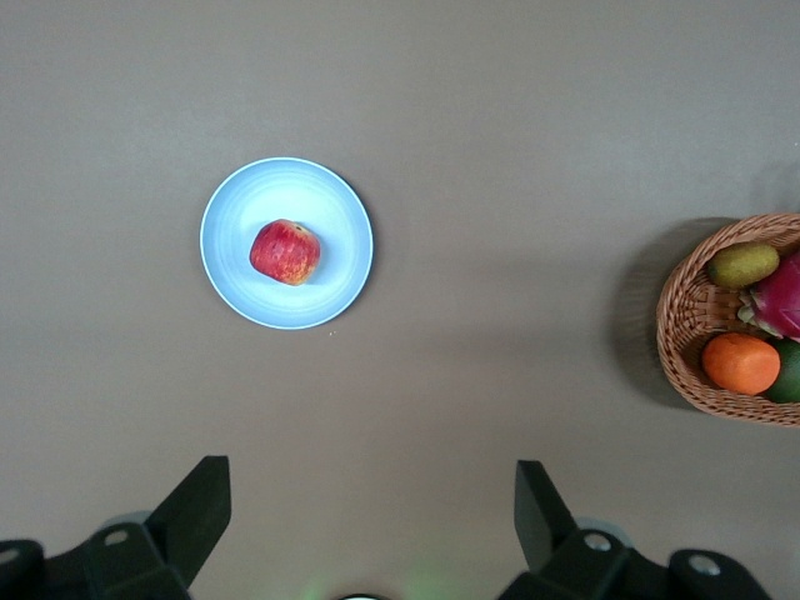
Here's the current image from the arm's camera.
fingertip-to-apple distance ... 0.385 m
